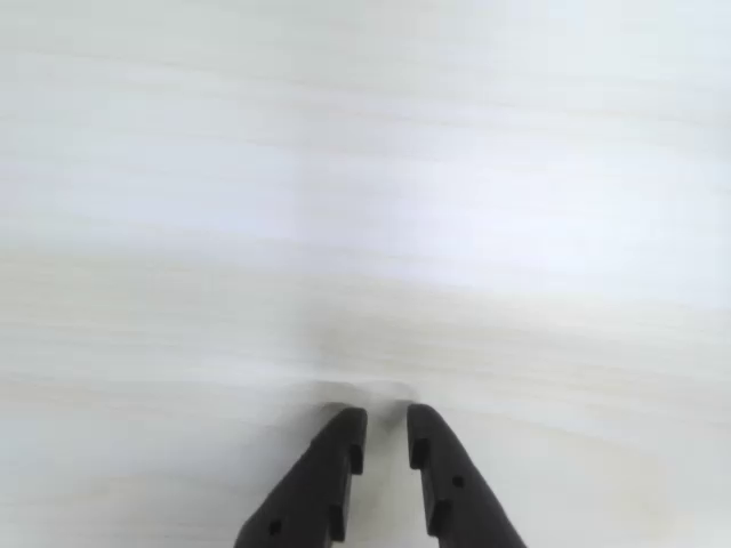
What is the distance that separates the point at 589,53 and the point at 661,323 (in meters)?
0.085

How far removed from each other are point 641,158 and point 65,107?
17.5cm

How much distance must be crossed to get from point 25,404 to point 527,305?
0.156 metres

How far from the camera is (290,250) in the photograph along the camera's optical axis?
0.121m

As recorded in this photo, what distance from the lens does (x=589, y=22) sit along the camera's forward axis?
0.391 feet

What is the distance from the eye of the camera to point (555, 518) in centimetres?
12.2

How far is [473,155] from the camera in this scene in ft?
0.393

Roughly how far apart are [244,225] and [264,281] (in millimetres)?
18

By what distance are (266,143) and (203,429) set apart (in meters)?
0.089

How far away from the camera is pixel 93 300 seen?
121 millimetres

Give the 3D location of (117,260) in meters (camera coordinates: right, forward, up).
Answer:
(-0.066, 0.121, 0.012)

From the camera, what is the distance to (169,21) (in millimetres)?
120

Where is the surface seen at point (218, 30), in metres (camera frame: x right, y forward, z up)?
(-0.035, 0.120, 0.082)

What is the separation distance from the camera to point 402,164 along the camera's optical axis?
12.0cm

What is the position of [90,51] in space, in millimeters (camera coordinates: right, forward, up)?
(-74, 121, 76)

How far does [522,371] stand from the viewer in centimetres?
12.0

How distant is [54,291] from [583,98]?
170mm

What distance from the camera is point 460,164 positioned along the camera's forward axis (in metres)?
0.120
